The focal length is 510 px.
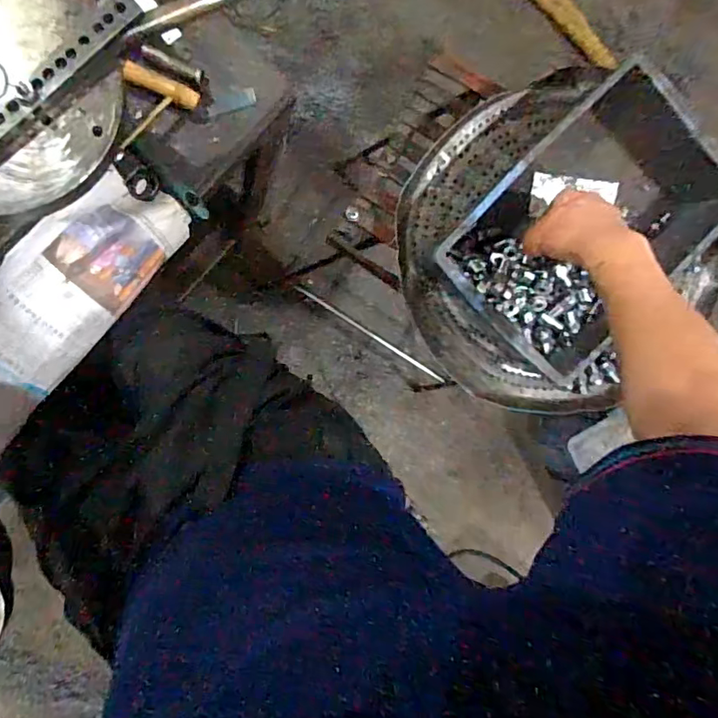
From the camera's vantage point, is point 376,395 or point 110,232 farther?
point 376,395

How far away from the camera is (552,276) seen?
60.6cm

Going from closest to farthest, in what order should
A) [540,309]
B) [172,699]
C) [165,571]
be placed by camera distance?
[172,699] → [165,571] → [540,309]

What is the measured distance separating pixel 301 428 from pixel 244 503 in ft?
0.32

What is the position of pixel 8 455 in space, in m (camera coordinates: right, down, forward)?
(-0.365, 0.102, 0.476)

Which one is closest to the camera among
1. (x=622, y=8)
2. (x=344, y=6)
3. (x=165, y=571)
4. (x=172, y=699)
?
(x=172, y=699)

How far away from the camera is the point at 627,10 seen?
1.55 meters

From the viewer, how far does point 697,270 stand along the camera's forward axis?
2.329ft

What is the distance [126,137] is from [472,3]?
1332mm

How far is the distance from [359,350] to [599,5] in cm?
119.7

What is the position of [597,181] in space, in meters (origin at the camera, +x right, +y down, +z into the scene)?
(0.272, -0.210, 0.668)

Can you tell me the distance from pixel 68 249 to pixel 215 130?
19.7 cm

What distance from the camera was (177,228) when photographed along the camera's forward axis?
0.49 meters

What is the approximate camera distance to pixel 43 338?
0.45 metres

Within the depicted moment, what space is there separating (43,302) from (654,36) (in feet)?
5.88

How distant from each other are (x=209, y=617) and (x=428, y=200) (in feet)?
1.65

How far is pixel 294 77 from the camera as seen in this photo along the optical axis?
1.24 meters

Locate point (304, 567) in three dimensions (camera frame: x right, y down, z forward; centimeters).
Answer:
(-5.3, 18.6, 45.2)

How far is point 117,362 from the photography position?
524 mm

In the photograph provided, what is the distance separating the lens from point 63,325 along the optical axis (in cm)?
45.2

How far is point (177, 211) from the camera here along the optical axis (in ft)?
1.60

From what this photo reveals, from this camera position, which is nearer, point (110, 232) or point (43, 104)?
point (43, 104)
